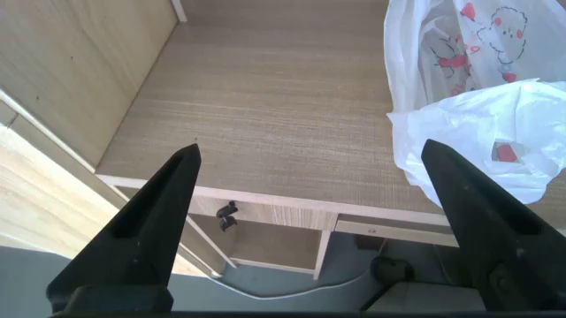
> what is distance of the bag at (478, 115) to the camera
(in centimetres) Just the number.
18.9
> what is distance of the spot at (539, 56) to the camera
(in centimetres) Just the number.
32.5
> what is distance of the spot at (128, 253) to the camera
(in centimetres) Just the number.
7.4
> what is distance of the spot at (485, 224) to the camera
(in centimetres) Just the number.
8.4
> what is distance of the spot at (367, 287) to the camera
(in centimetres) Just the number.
86.4
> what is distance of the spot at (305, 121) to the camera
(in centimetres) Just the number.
37.4
